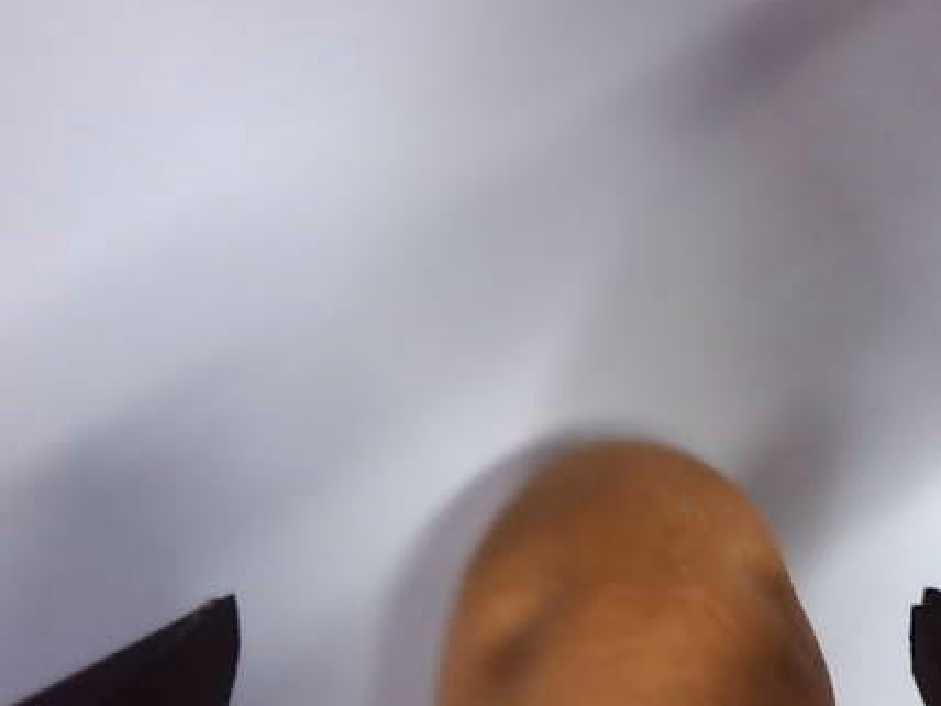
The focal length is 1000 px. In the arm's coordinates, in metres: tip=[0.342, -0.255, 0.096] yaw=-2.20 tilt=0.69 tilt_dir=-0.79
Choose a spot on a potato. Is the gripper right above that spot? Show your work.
Potato: pixel (634, 700)
Going straight down, the gripper lands at: (559, 647)
Gap right in the image ≈ 0.011 m
Gap up in the image ≈ -0.008 m
Image right, in the arm's axes = (cos(yaw), sin(yaw)) = (cos(-2.20), sin(-2.20)) = (-0.589, -0.808)
Image up, in the arm's axes = (-sin(yaw), cos(yaw)) = (0.808, -0.589)
Move = gap right * image right + gap up * image up = 0.011 * (-0.589, -0.808) + (-0.008) * (0.808, -0.589) = (-0.013, -0.004) m
Goal = tip + move = (0.342, -0.255) + (-0.013, -0.004) = (0.329, -0.259) m
Distance to move = sqrt((-0.013)^2 + (-0.004)^2) = 0.014 m
Lined up (within 0.02 m)? 0.014 < 0.02, so yes
